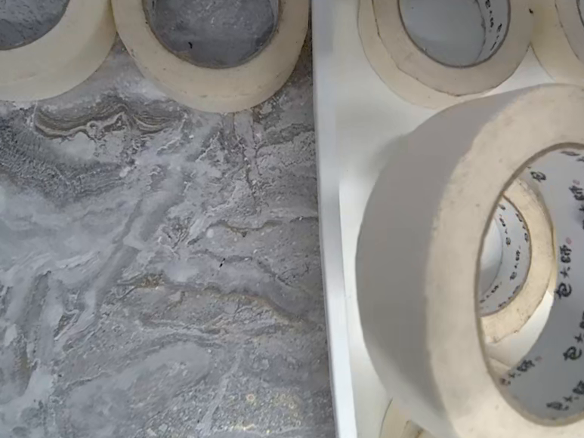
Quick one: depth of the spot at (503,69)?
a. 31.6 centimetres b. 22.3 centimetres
a
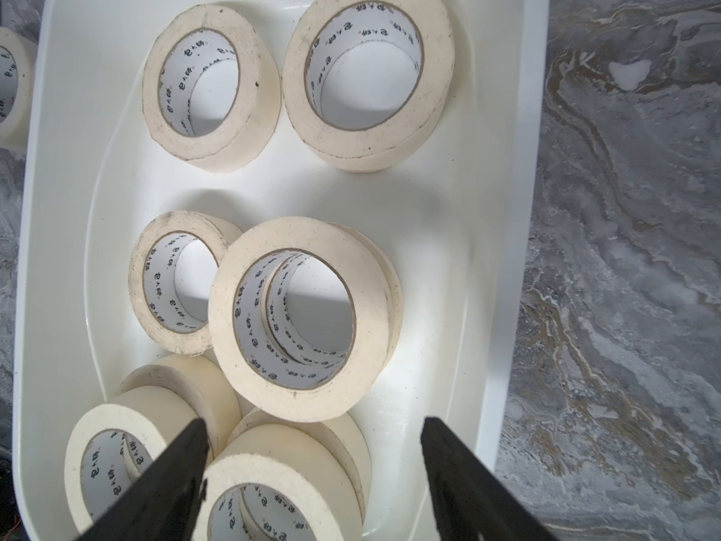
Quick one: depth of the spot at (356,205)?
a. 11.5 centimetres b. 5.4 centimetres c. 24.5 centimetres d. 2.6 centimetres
c
